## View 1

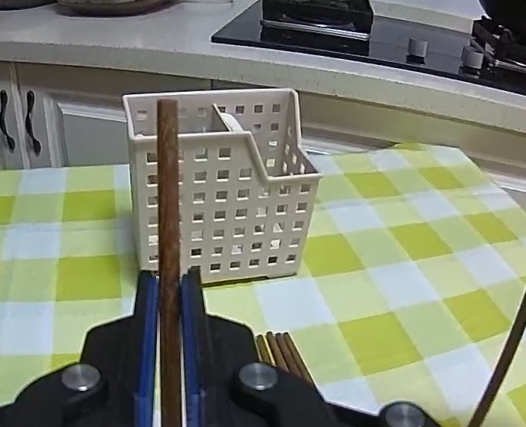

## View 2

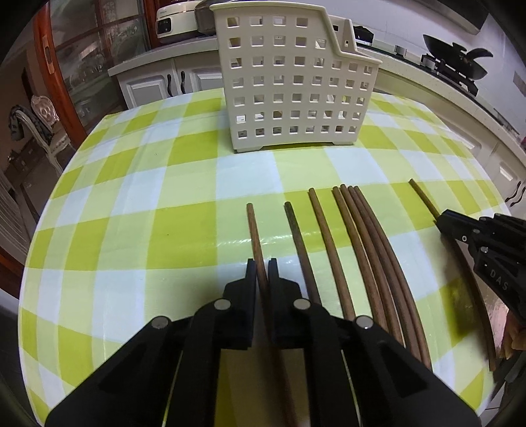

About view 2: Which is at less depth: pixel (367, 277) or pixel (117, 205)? Pixel (367, 277)
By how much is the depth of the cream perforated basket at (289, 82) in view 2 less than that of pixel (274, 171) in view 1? 28.9 cm
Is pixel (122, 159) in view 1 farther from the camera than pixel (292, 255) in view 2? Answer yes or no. Yes
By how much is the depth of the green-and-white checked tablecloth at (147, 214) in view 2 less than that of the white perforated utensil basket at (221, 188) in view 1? 18.4 cm
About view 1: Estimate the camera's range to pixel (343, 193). 55.7 cm
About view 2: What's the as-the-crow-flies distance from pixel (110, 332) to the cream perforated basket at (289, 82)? 24.3 cm
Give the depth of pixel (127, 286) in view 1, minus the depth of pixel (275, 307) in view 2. 31.1 cm
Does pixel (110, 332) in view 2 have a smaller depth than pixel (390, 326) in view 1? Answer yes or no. Yes
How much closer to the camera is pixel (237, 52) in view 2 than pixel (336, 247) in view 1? 35.4 cm
